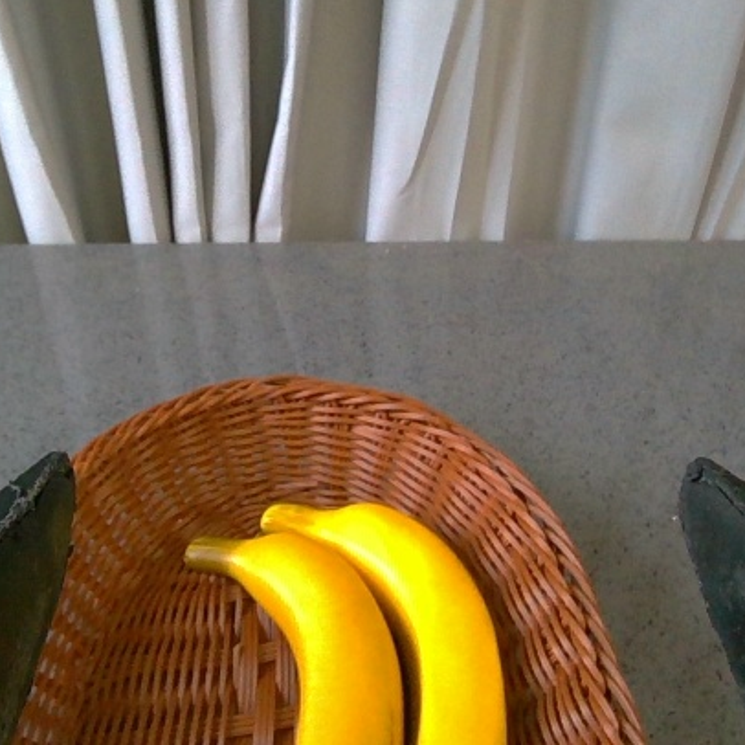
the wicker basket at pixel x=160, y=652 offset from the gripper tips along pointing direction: 12 cm
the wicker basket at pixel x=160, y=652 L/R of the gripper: Left
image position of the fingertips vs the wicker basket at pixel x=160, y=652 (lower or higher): Higher
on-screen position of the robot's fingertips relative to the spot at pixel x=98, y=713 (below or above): Above
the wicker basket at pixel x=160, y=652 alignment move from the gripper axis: Left by 7 cm, then down by 21 cm
